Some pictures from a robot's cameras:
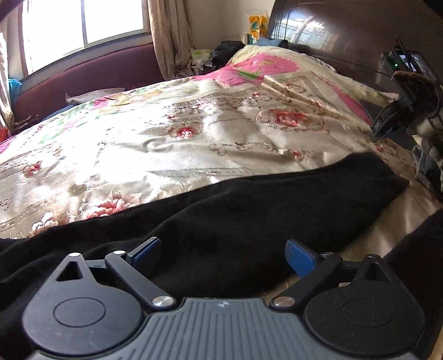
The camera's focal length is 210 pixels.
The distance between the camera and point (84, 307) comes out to 0.048m.
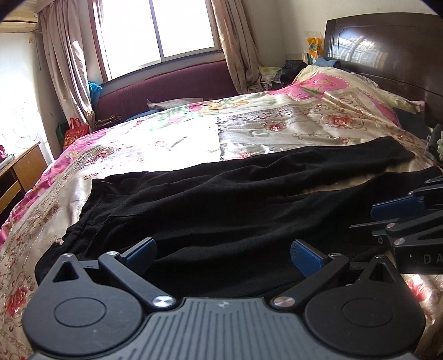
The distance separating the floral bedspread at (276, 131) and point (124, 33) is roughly 2.392m.
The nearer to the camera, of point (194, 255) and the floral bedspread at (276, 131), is point (194, 255).
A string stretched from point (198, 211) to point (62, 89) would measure 2.496m.
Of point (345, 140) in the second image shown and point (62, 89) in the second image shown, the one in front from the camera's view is point (345, 140) in the second image shown.
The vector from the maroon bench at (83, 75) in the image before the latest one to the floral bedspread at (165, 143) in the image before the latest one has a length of 1.777m.
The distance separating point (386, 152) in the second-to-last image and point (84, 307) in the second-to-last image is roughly 0.519m.
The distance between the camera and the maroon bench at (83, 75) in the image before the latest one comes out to 1.343m.
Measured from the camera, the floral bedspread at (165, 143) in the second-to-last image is 0.419m away.
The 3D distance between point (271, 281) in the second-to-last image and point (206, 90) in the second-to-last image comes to 0.662m.
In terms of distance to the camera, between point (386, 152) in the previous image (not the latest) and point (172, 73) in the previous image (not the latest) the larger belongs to point (172, 73) in the previous image (not the latest).
